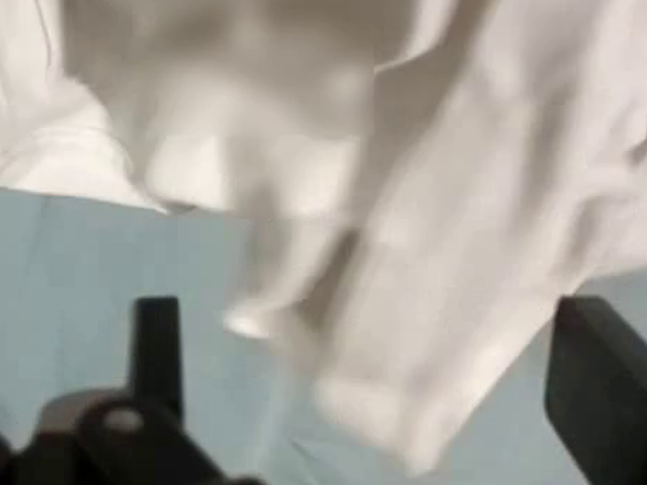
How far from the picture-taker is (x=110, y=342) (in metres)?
0.435

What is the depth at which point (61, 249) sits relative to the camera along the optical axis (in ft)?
1.309

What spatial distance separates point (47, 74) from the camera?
32.7 cm

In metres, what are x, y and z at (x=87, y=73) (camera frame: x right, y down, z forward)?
(-0.074, -0.053, 0.320)

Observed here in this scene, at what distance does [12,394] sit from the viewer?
43.3 cm

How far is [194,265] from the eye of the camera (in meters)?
0.423

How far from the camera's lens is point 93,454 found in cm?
11.5

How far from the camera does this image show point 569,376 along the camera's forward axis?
6.48 inches

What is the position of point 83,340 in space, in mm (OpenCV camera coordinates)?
(-101, 41, 429)

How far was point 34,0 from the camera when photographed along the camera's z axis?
0.309 meters

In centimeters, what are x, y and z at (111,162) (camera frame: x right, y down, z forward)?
(-7.4, -2.8, 35.8)

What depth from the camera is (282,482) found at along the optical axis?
0.514 meters
